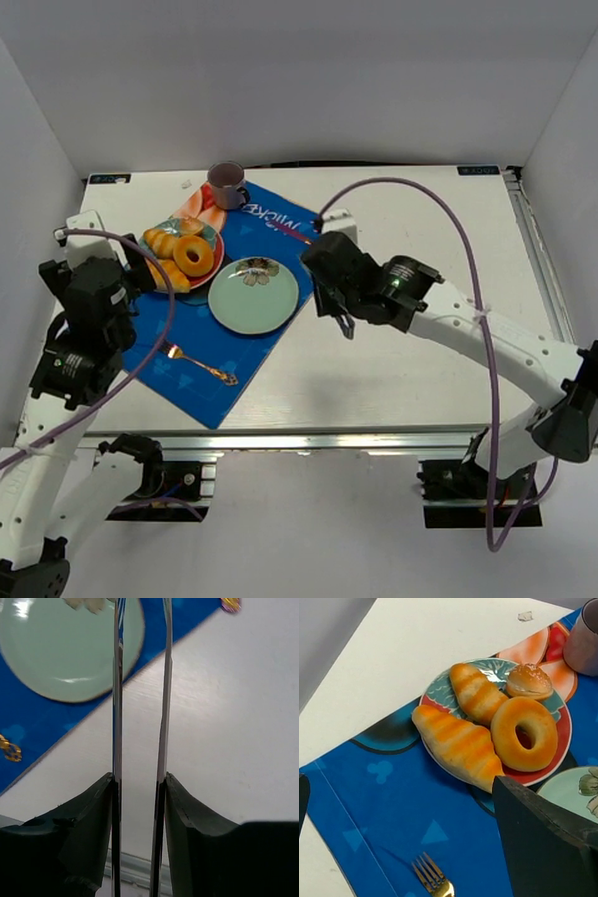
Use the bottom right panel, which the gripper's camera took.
### remaining fingertip advance to the yellow doughnut at (524, 734)?
a. 8.1 in
b. 3.9 in
a

### What is the remaining forward travel for the fingers to reach the bread at (456, 745)?
a. 3.1 in
b. 7.1 in
c. 4.7 in
b

### Question for the scene: gripper goes 21 in ahead in its facing direction — is the small bun at (529, 680) still beyond it?
a. Yes
b. No
b

